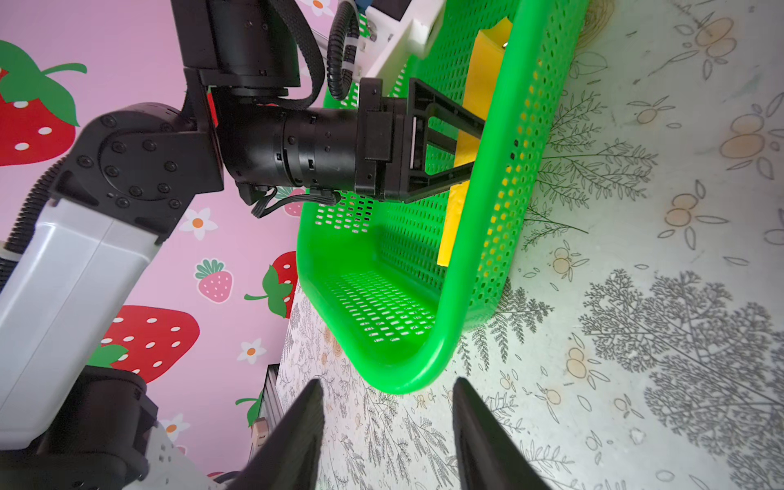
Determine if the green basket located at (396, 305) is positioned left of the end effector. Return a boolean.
False

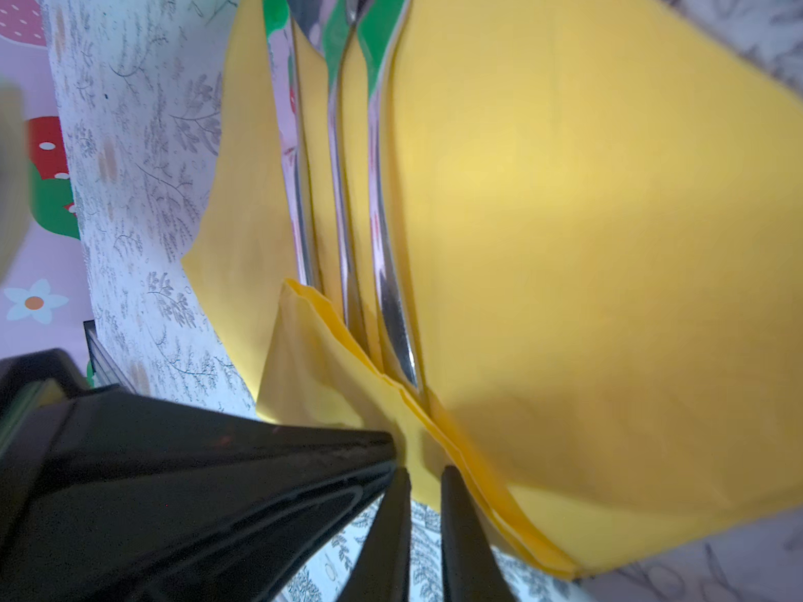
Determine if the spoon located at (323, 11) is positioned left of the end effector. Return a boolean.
True

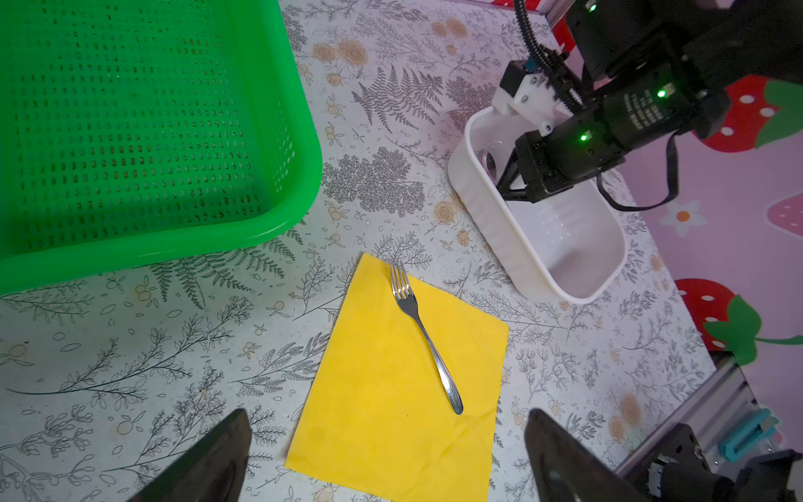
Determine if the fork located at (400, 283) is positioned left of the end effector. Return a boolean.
False

